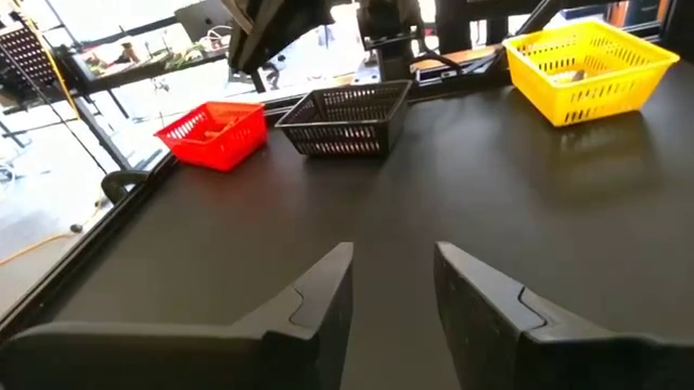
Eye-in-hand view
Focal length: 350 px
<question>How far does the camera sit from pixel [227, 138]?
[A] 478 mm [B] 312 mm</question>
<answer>A</answer>
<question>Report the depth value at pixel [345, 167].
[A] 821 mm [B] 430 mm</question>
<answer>B</answer>
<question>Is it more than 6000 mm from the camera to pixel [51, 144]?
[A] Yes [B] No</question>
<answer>B</answer>
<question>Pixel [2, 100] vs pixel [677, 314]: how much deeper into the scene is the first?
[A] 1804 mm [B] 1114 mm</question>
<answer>A</answer>
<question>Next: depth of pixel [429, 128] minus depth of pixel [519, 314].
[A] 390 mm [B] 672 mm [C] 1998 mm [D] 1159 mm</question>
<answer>A</answer>
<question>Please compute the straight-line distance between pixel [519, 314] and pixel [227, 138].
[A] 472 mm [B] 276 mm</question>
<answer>A</answer>
